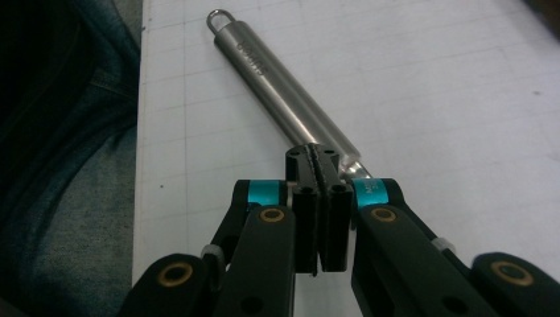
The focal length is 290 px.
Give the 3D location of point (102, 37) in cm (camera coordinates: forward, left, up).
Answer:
(27.3, 17.1, 11.5)

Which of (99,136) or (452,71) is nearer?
(452,71)

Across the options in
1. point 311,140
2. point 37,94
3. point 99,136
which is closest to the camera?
point 311,140

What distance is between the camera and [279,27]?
0.165m

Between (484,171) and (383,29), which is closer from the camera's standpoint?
(484,171)

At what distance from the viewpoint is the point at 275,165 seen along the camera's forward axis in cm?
13.8

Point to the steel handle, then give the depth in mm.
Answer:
(284, 85), 142 mm

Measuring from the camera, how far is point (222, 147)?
14.4 centimetres

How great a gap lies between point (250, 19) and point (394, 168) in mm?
118

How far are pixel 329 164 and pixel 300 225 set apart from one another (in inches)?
0.81

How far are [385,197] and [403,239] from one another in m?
0.018

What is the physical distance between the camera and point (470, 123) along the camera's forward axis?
0.436 ft

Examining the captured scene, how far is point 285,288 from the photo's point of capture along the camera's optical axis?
48mm

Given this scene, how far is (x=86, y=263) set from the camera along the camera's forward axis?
7.53 inches

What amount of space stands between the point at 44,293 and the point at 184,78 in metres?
0.169

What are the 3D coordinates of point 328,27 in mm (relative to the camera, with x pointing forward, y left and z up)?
(161, -27, 74)

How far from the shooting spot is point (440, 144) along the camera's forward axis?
0.131m

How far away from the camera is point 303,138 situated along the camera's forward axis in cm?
11.9
